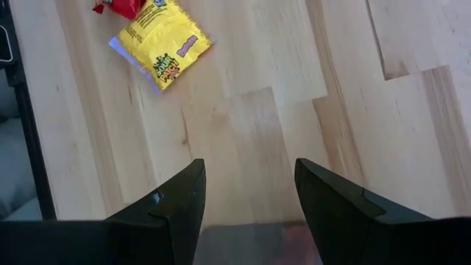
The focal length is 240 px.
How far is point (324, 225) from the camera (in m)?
0.084
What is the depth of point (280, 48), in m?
0.207
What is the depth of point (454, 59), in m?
0.176
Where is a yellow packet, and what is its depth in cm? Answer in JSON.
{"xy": [163, 40], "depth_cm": 21.4}
